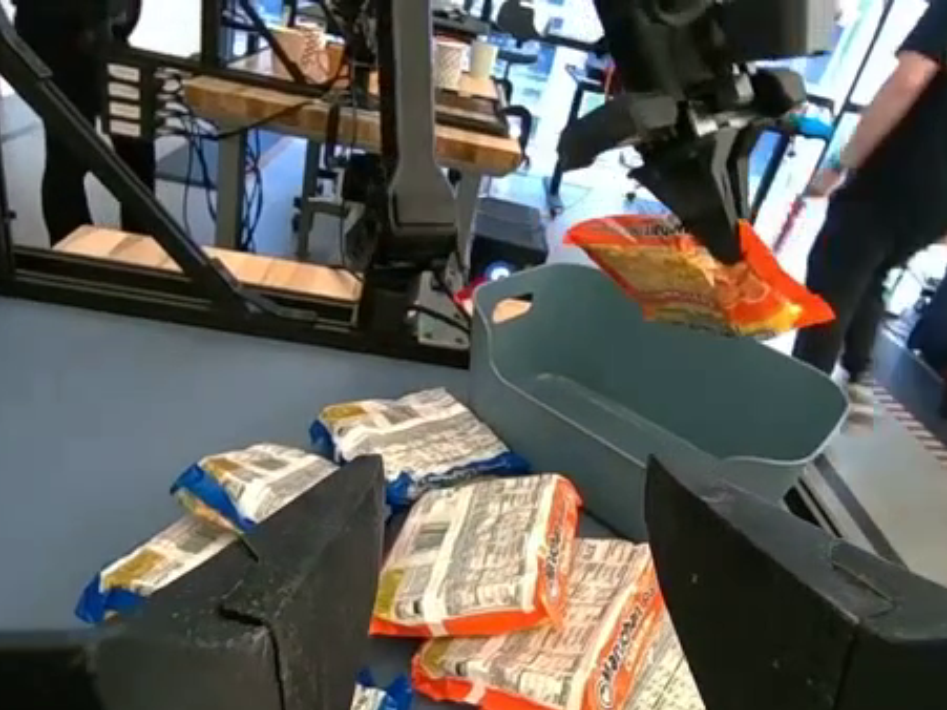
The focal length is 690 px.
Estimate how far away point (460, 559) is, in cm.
37.6
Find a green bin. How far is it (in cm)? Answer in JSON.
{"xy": [603, 387], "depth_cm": 66.2}
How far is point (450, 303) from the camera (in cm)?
69.8
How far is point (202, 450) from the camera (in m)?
0.494
